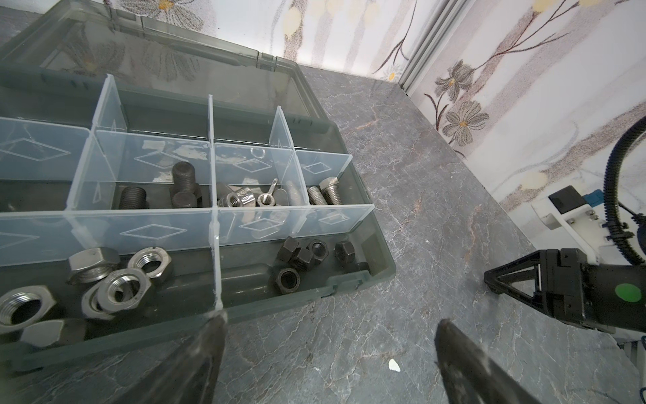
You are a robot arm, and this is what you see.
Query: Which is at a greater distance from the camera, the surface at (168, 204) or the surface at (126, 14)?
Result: Probably the surface at (126, 14).
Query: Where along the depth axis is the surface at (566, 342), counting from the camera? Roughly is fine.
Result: 32 cm from the camera.
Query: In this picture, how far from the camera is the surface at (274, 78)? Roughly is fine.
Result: Depth: 39 cm.
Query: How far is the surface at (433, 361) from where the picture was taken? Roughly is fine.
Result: The depth is 23 cm.
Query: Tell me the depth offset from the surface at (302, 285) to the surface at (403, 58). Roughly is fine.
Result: It's 43 cm farther away.
